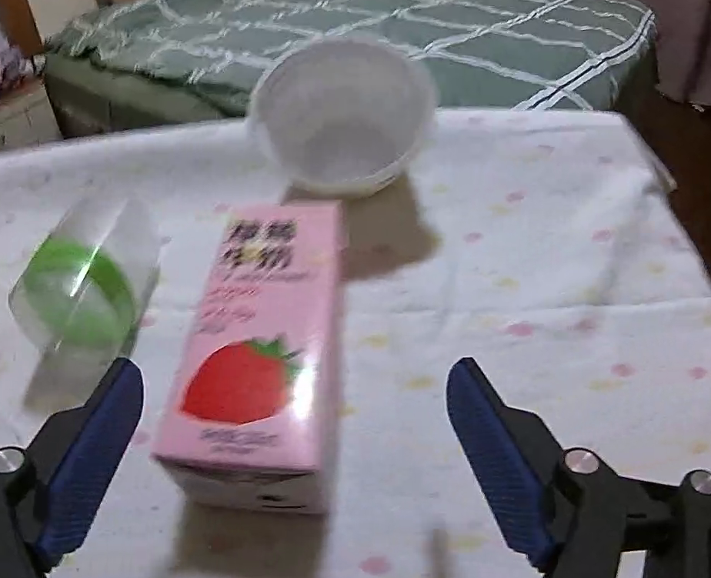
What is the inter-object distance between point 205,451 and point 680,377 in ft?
0.63

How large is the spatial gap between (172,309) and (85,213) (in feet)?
0.21

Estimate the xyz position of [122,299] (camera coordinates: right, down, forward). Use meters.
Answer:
(-0.102, 0.006, 0.190)

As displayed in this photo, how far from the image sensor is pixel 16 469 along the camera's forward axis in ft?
0.20

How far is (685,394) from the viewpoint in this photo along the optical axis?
6.54 inches

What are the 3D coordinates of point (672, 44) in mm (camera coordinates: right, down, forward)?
(1806, -1251, 1906)

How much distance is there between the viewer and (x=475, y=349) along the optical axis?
0.19 metres

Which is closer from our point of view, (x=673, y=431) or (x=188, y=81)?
(x=673, y=431)

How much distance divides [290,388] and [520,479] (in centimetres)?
7.8

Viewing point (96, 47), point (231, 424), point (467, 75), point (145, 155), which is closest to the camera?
point (231, 424)

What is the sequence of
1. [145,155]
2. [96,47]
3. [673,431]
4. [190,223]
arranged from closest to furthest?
[673,431]
[190,223]
[145,155]
[96,47]

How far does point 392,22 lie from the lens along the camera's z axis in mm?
1225

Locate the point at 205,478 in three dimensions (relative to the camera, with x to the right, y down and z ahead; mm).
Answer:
(-43, 58, 129)

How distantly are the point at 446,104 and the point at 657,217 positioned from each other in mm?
596

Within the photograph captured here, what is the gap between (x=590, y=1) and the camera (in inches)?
56.89

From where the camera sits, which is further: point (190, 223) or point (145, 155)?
point (145, 155)

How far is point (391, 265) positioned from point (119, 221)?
133mm

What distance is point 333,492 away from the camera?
0.15m

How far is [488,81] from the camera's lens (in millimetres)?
834

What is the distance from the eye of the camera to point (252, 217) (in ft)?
0.65

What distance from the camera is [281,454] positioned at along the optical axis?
0.12 meters

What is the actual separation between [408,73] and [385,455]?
7.17 inches

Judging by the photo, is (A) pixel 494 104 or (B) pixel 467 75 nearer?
(A) pixel 494 104
